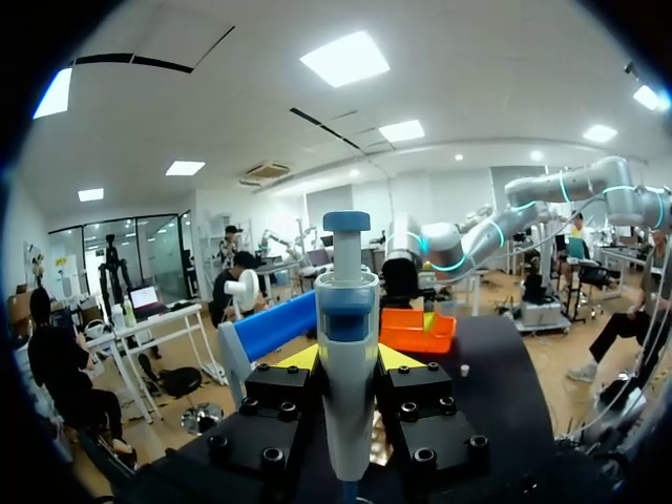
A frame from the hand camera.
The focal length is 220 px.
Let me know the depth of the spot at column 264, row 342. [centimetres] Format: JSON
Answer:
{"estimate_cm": 33.8}
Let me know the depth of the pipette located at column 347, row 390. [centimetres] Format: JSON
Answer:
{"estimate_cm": 8.5}
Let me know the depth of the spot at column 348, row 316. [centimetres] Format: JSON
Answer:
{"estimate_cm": 8.2}
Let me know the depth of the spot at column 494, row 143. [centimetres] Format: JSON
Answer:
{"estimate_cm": 280.1}
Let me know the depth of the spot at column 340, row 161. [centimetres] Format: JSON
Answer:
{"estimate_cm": 409.8}
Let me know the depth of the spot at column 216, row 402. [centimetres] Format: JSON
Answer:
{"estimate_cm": 130.7}
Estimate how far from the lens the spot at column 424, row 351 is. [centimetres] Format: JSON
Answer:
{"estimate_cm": 62.5}
